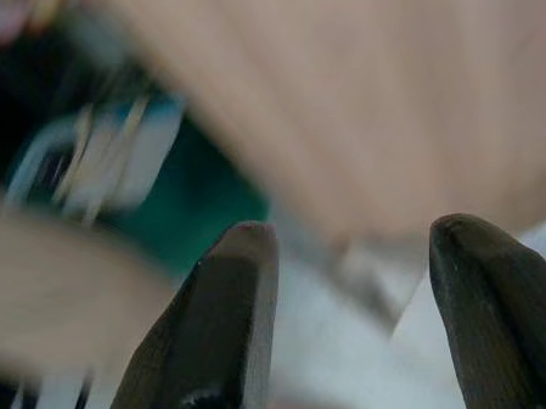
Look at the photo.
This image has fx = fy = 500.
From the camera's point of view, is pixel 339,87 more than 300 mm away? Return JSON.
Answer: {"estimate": true}
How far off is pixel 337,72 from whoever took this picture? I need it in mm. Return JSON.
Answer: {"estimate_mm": 426}
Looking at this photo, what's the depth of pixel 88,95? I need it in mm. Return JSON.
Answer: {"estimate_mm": 956}
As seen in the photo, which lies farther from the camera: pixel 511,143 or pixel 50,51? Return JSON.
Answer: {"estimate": "pixel 50,51"}
